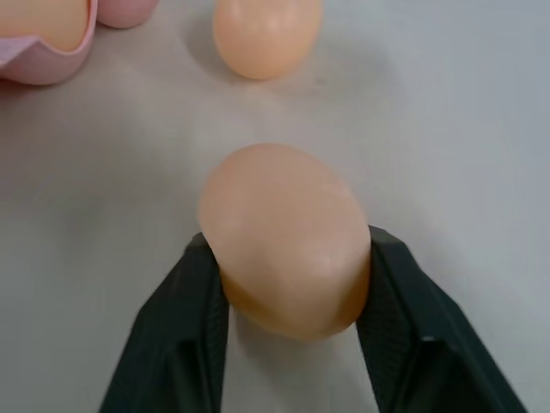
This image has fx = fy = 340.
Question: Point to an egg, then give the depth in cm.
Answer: column 287, row 237, 6.9cm

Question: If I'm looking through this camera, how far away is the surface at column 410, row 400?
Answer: Somewhere near 6.4cm.

